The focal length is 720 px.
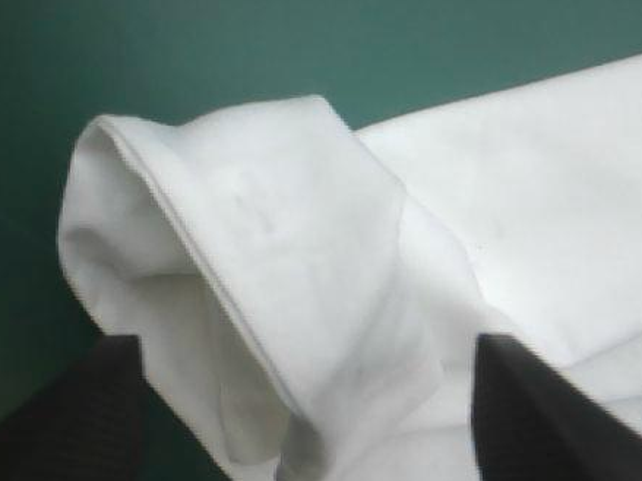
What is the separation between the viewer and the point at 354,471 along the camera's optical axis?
8.56 inches

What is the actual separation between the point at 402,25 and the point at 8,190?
0.410 ft

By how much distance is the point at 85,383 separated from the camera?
0.098m

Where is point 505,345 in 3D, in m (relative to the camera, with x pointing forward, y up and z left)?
(0.112, -0.016, -0.028)

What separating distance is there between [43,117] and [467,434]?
6.04 inches

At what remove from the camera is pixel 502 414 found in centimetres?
10.7

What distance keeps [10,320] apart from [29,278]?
0.50 inches

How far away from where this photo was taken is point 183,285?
18.7 cm

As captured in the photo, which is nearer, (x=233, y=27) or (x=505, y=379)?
(x=505, y=379)

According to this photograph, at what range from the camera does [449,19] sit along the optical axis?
0.719 ft

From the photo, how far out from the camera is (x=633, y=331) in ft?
0.733

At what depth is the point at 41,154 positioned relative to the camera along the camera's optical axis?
8.01 inches

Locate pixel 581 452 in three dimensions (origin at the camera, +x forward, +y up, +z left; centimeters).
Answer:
(8.4, -2.4, -2.9)

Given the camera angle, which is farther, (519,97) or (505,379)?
(519,97)

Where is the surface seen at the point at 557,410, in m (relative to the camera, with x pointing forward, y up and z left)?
(0.093, -0.021, -0.029)

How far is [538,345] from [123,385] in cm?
14.0

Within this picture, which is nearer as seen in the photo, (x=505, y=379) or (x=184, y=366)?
(x=505, y=379)

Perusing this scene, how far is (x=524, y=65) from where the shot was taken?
224mm

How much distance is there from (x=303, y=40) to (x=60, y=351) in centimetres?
11.4

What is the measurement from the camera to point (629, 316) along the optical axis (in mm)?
223
